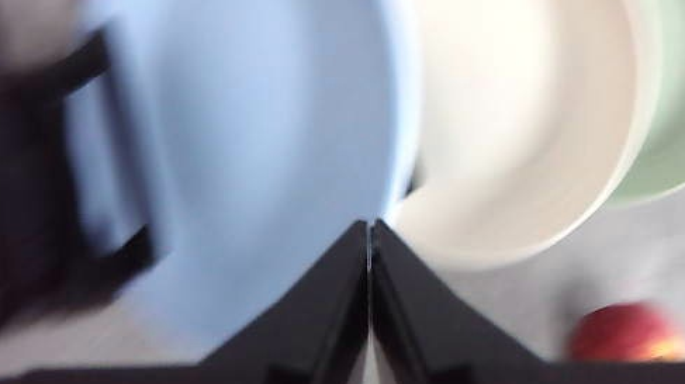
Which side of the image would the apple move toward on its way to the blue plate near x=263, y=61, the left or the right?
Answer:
left
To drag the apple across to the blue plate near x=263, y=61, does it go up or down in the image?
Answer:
up
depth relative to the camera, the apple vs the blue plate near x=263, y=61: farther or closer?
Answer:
farther
